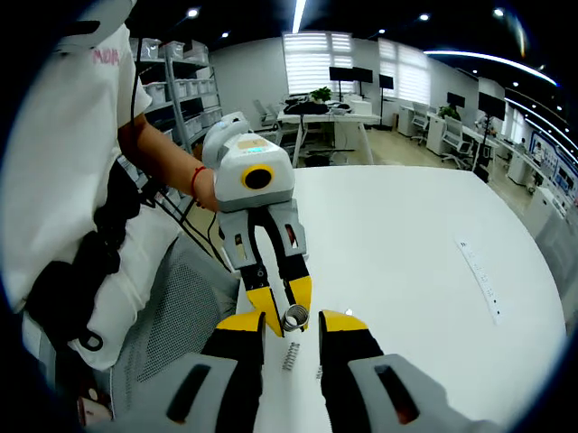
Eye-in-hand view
Which is more close to camera, the point at x=259, y=106 or the point at x=212, y=234?
[A] the point at x=259, y=106 [B] the point at x=212, y=234
[B] the point at x=212, y=234
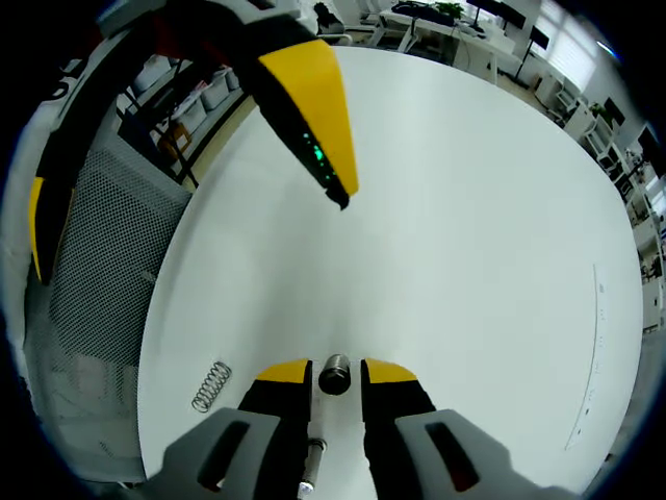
Which is more close to camera, the point at x=297, y=314 or the point at x=488, y=214?
[A] the point at x=488, y=214 [B] the point at x=297, y=314
[B] the point at x=297, y=314
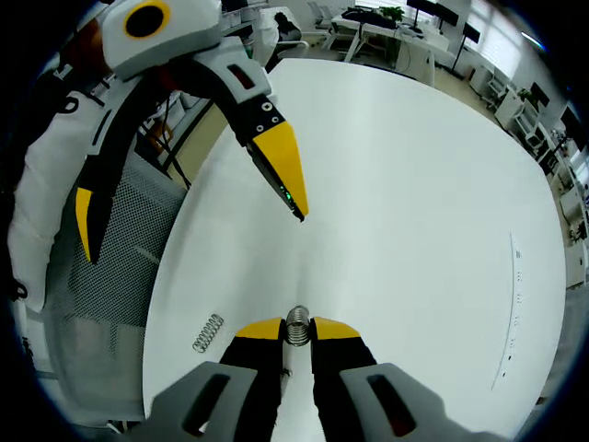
Which is more close to camera, the point at x=429, y=207 or the point at x=291, y=110?
[A] the point at x=429, y=207 [B] the point at x=291, y=110
[A] the point at x=429, y=207
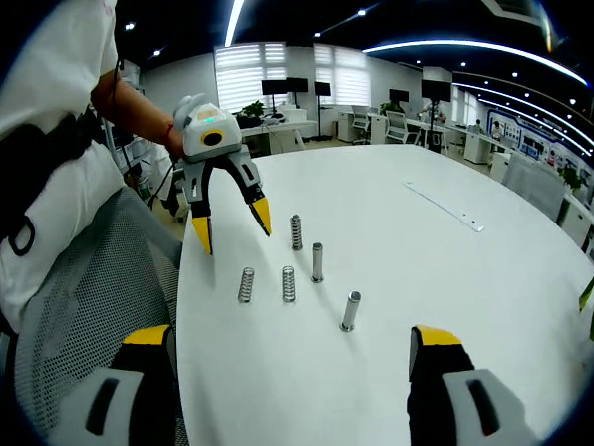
Which is more close to camera, the point at x=365, y=260 or the point at x=313, y=388?
[A] the point at x=313, y=388 [B] the point at x=365, y=260
[A] the point at x=313, y=388
